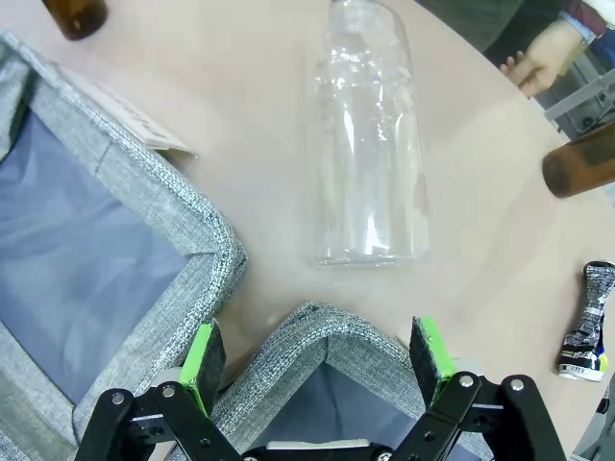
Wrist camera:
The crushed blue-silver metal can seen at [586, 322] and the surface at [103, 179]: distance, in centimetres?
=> 47 centimetres
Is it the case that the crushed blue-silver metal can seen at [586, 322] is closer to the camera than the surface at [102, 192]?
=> No
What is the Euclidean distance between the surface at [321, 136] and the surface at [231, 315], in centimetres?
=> 16 centimetres
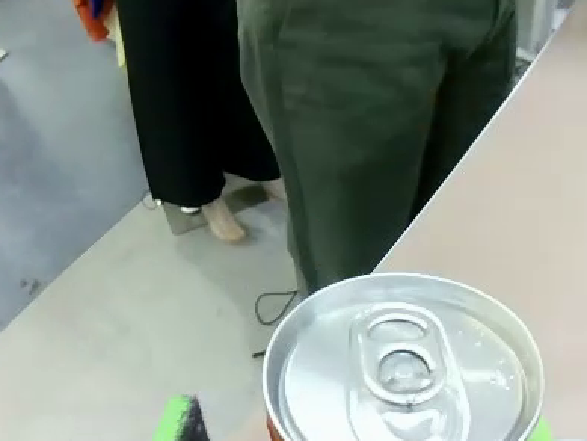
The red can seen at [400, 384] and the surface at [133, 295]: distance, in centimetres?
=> 133 centimetres
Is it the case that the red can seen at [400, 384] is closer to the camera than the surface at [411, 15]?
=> Yes
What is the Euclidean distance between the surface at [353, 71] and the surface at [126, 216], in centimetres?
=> 121 centimetres
